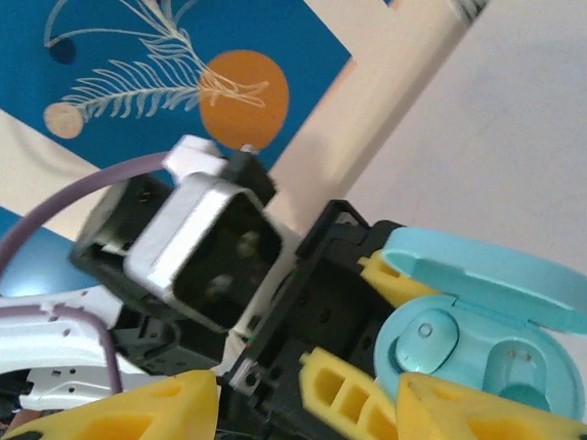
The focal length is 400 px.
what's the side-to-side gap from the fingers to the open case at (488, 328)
Right by 5.2 cm.
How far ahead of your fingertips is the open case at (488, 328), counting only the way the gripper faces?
2.4 cm.
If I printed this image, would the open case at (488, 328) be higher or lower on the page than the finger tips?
Higher.
